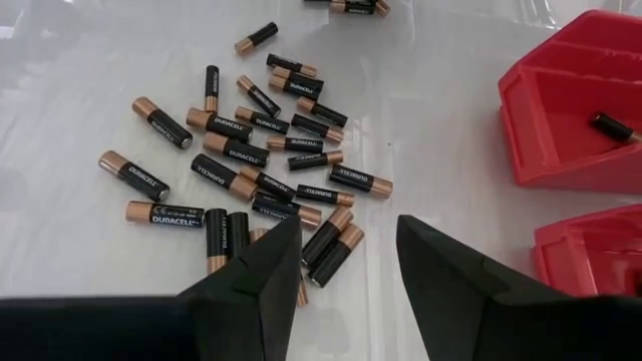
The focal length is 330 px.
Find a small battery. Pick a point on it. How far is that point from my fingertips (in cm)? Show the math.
Where the fingertips would meet: pixel (351, 233), depth ≈ 10.9 cm
Small battery: pixel (166, 125), depth ≈ 23.5 cm
Ahead = object depth - fingertip depth = 23.5 - 10.9 = 12.6 cm
Right of the fingertips ≈ -12.2 cm
Down from the fingertips ≈ -5.7 cm
Straight-line distance = sqrt(ahead^2 + right^2 + down^2) = sqrt(12.6^2 + (-12.2)^2 + (-5.7)^2) = 18.4 cm
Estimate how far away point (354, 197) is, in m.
0.253
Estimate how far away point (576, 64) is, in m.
0.259
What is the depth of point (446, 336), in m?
0.075
